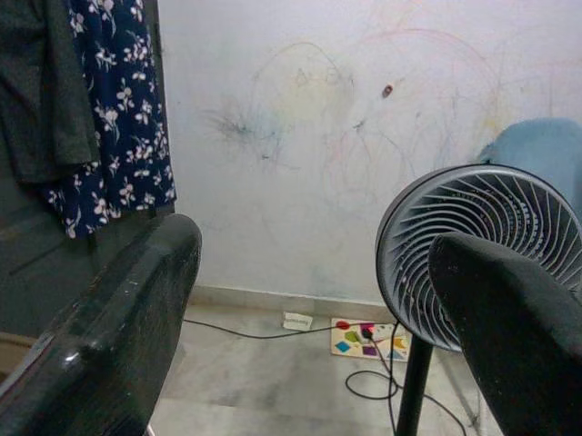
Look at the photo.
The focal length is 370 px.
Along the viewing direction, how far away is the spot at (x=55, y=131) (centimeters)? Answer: About 66.7 centimeters.
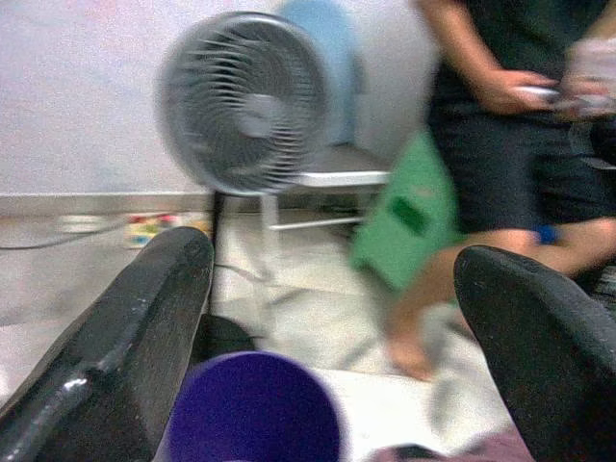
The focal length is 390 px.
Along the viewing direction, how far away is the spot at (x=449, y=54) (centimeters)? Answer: About 91.6 centimeters.
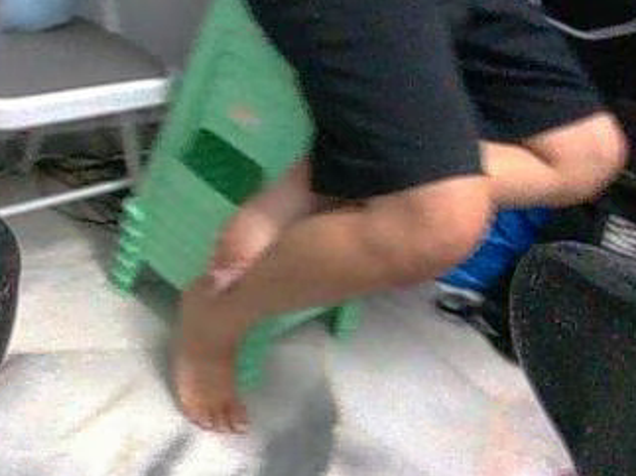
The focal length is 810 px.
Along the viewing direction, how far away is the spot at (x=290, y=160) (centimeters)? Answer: About 106.0 centimeters.
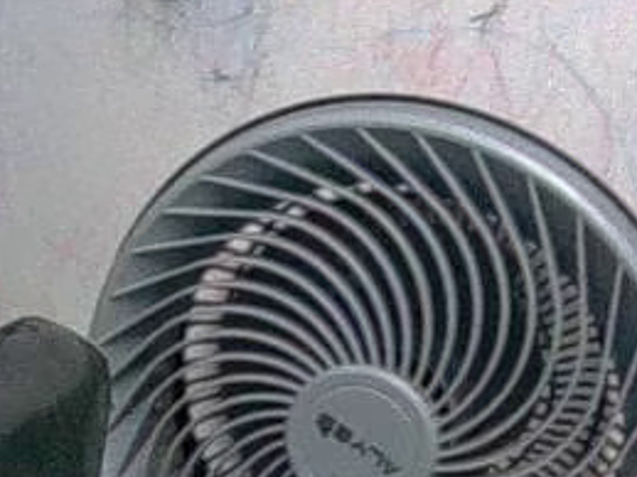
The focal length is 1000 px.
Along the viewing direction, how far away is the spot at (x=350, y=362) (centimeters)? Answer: About 39.3 centimeters.
